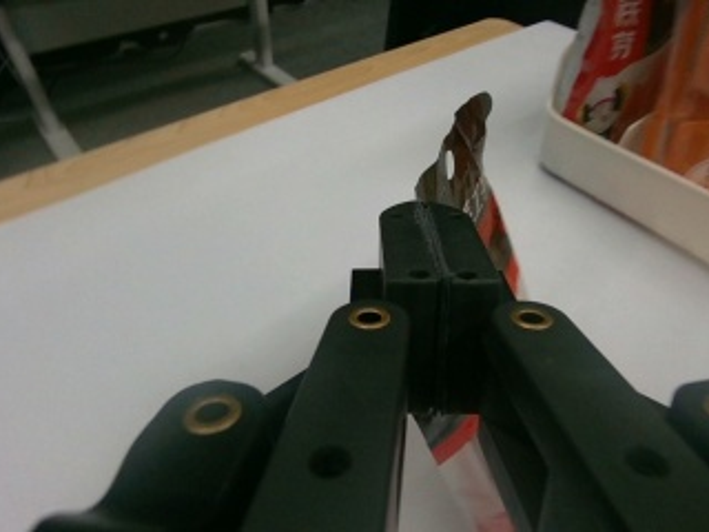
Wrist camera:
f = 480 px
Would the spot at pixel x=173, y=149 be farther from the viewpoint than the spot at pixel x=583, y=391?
yes
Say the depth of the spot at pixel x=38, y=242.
0.306 metres
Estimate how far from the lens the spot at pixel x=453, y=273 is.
0.088 metres
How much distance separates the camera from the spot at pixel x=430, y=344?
0.090 metres
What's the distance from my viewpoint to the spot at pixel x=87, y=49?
1.848 metres
